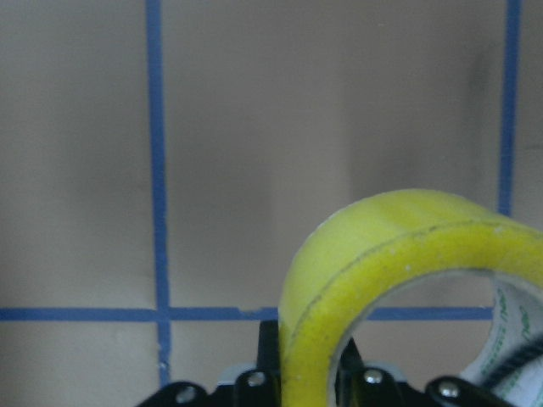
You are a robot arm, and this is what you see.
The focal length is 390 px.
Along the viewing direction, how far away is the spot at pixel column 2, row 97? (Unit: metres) 0.268 m
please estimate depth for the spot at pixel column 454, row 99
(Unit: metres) 0.271 m
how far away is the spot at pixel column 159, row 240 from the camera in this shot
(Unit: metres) 0.280 m
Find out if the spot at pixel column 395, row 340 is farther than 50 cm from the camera no
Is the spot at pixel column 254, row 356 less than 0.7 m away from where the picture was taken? yes
